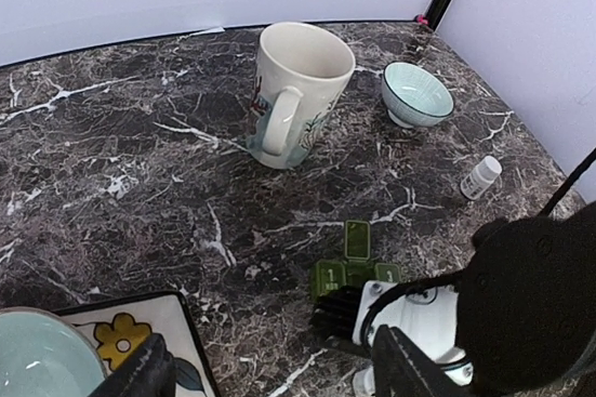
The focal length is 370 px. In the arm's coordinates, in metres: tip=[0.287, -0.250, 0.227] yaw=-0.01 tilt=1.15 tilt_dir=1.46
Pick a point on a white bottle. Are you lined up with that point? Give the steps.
White bottle: pixel (484, 175)
Going straight down, the gripper lands at: (216, 395)
Gap right in the picture ≈ 0.314 m
Gap up in the picture ≈ 0.233 m
Picture right, in the arm's axes = (cos(yaw), sin(yaw)) = (cos(-0.01), sin(-0.01)) = (1.000, -0.010)
Picture up, in the arm's axes = (-sin(yaw), cos(yaw)) = (0.010, 1.000)
Move = gap right · picture right + gap up · picture up = 0.314 · (1.000, -0.010) + 0.233 · (0.010, 1.000) = (0.316, 0.230) m
New position = tip + move = (0.287, -0.250) + (0.316, 0.230) = (0.603, -0.020) m
Distance to move = √(0.316² + 0.230²) = 0.391 m
Lined up (within 0.02 m)? 0.391 ≥ 0.02, so no
